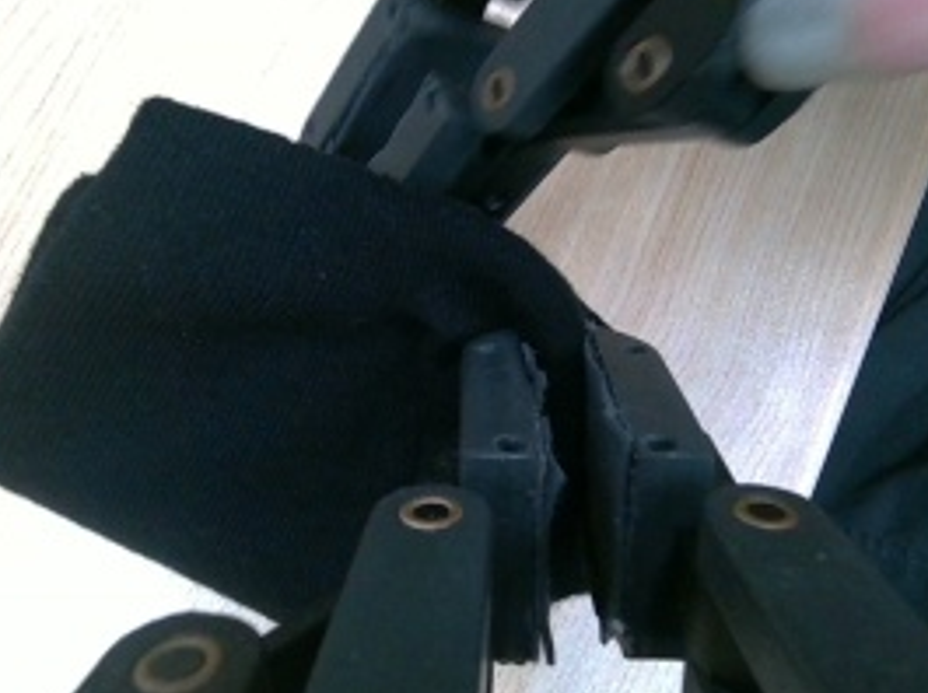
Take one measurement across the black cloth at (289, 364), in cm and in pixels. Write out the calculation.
Actual size ≈ 5.1 cm
Edges: (189, 572), (379, 178)
Apparent size = √((379 - 189)² + (572 - 178)²) = 437 px
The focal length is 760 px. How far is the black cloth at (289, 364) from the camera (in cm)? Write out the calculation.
Distance from the camera = focal length · actual size / apparent size = 760 · 5.1 / 437 = 8.9 cm
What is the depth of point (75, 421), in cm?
8.1
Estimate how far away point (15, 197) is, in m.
0.146
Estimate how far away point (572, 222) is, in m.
0.162
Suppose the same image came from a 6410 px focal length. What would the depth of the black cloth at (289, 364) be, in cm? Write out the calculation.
Distance from the camera = focal length · actual size / apparent size = 6410 · 5.1 / 437 = 74.8 cm
